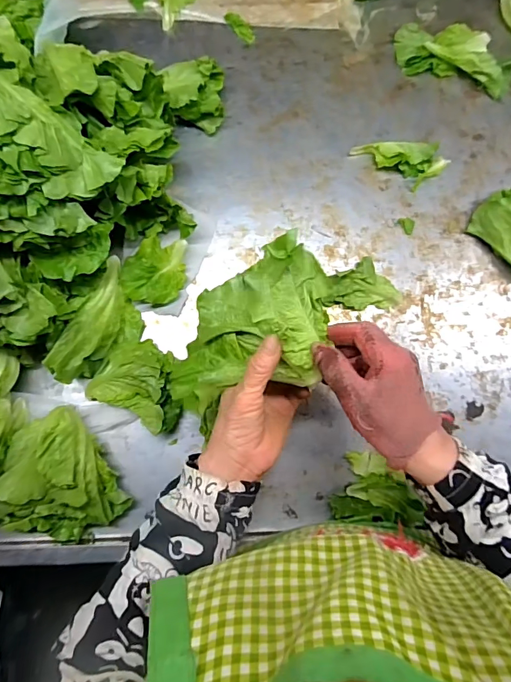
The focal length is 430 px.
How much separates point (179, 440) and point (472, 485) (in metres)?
0.31

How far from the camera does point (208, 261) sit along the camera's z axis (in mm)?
537

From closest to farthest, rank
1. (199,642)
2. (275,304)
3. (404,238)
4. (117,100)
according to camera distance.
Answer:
(199,642)
(275,304)
(117,100)
(404,238)

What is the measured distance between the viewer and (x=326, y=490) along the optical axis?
50.3cm

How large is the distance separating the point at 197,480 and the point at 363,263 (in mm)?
328

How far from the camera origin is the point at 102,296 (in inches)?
19.40

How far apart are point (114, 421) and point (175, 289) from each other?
0.17 m

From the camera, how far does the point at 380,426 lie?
332 millimetres

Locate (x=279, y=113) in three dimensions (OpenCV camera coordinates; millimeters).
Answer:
(32, -300, 564)

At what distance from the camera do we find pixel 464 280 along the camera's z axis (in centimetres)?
54.8

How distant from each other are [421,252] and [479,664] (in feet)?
1.46

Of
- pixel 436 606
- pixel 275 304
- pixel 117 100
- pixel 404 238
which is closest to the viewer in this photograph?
pixel 436 606

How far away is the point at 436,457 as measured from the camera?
0.33 m

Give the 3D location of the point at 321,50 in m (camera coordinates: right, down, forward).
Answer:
(0.091, -0.399, 0.587)

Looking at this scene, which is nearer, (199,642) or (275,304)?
(199,642)

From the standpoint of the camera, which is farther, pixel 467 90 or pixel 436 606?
pixel 467 90

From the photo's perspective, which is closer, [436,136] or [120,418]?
[120,418]

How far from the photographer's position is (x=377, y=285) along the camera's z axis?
0.53m

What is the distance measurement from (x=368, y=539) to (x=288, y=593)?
6.9cm

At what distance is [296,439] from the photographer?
20.25 inches

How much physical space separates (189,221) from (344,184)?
0.697 feet

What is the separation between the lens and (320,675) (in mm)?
183

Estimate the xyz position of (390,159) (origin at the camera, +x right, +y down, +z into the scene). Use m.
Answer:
(0.174, -0.234, 0.550)
